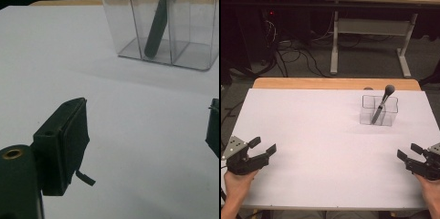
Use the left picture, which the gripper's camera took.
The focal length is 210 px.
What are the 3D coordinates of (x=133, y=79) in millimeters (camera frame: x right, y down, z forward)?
(29, -36, 242)

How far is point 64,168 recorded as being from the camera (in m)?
0.08

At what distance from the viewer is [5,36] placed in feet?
1.49

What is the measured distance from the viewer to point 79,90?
25.4 cm

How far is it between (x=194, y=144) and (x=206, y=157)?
0.01 metres

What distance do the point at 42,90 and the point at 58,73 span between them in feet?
0.12

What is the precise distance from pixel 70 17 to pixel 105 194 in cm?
40.2

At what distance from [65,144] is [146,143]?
11.0cm

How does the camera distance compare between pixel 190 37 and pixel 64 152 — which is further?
pixel 190 37

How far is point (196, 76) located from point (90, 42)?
0.19 meters

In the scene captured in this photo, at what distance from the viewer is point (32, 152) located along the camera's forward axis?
0.235ft

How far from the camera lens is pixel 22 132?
0.740ft

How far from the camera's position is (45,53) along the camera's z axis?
1.151ft

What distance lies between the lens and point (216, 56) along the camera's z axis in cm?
22.7

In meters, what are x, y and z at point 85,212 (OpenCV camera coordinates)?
(-0.016, 0.073, 0.149)

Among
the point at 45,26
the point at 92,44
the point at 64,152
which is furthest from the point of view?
the point at 45,26

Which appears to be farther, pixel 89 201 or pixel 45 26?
pixel 45 26

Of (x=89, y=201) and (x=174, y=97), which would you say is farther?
(x=174, y=97)

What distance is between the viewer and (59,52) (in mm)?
340

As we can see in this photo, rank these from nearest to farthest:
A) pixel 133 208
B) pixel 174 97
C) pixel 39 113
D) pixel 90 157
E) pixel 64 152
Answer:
pixel 64 152
pixel 133 208
pixel 90 157
pixel 174 97
pixel 39 113

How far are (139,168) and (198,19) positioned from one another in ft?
0.47

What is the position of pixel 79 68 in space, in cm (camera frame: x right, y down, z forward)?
(-4.0, -5.6, 29.0)

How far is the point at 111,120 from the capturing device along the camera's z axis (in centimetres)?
20.4
